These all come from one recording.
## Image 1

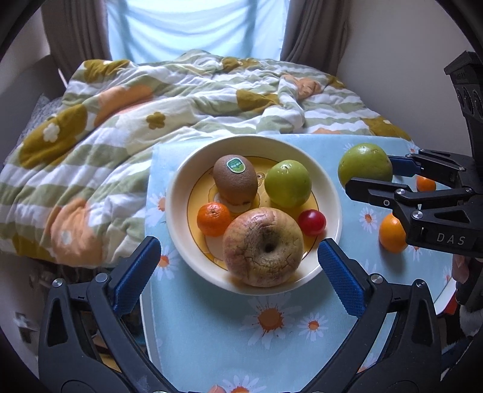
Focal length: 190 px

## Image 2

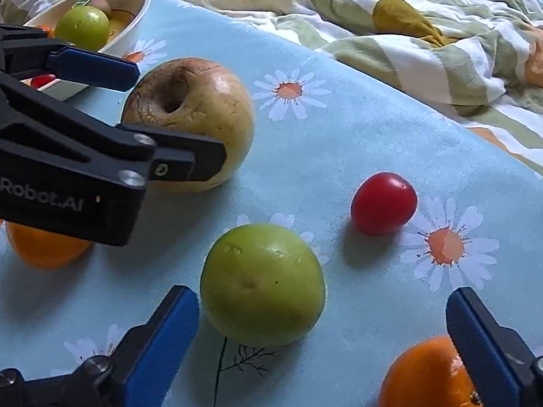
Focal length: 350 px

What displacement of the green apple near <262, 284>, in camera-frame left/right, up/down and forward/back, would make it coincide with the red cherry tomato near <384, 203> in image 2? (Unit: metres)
0.052 meters to the right, 0.028 meters up and 0.048 meters forward.
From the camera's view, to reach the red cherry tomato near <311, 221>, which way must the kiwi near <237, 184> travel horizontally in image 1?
Right.
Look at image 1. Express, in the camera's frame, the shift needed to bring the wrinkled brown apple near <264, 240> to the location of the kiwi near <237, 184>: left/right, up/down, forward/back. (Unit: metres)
0.022 meters to the left, 0.044 meters up and 0.060 meters forward.
